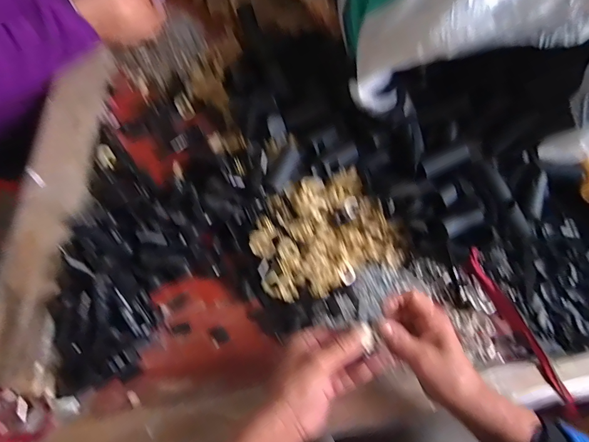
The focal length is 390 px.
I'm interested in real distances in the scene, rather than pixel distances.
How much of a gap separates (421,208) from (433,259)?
0.260 ft

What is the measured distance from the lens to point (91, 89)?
0.611m

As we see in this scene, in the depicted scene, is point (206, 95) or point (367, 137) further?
point (206, 95)

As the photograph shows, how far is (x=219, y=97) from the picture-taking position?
24.93 inches

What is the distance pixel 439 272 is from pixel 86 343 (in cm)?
43.0

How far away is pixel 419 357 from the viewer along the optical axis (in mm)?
350

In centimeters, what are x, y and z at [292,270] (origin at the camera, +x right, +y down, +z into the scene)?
(-0.2, 6.1, 48.1)

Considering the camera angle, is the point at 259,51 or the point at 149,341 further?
the point at 259,51

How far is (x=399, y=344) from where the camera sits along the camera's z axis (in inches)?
14.04

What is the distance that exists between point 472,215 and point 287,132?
0.260m

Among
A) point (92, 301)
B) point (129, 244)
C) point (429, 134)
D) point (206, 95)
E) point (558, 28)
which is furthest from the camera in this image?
point (206, 95)

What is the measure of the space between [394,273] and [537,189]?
0.751ft

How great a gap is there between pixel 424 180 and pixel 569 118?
17.7cm

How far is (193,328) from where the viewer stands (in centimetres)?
46.1

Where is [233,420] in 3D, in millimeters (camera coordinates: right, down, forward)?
(-58, 192, 376)

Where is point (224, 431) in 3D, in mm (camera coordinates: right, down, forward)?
(-66, 199, 370)

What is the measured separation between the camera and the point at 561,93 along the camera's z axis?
0.465 metres

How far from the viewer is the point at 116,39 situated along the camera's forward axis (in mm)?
663

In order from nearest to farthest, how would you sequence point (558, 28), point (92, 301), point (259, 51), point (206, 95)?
point (558, 28) → point (92, 301) → point (259, 51) → point (206, 95)

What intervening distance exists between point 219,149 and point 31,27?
33.3 centimetres

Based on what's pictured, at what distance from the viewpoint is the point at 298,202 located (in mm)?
497

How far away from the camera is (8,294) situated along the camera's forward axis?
17.24 inches

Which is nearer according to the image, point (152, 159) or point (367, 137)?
point (367, 137)
